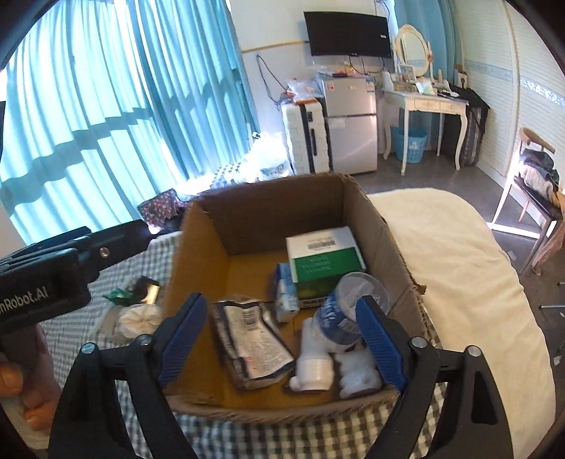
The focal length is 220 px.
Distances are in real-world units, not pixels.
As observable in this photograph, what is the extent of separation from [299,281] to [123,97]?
1.906 metres

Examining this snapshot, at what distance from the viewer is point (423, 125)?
1604 mm

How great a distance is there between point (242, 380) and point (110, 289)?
43.9 centimetres

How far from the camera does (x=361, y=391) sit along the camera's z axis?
181 mm

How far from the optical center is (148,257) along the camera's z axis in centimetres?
45.0

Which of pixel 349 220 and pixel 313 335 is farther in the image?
pixel 349 220

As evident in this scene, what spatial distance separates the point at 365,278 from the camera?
21.4 centimetres

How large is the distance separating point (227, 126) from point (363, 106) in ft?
3.839

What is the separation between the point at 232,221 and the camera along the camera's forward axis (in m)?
0.326

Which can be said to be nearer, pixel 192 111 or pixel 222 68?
pixel 222 68

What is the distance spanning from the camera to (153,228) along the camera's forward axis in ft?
4.988

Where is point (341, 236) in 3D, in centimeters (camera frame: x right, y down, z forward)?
(8.0, -0.1, 29.0)

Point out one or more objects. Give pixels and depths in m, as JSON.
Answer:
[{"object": "green-and-white carton", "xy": [325, 254], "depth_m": 0.274}, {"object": "crumpled wrapper", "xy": [250, 339], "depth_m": 0.249}, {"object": "crumpled tissue", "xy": [136, 317], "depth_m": 0.300}, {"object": "white bottle", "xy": [314, 363], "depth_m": 0.216}]

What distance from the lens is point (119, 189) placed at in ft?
3.801

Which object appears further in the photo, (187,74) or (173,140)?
(173,140)

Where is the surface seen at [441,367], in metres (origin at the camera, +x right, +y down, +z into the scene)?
(0.060, 0.049, 0.054)

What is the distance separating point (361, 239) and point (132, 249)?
0.844ft

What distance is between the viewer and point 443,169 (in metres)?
1.560
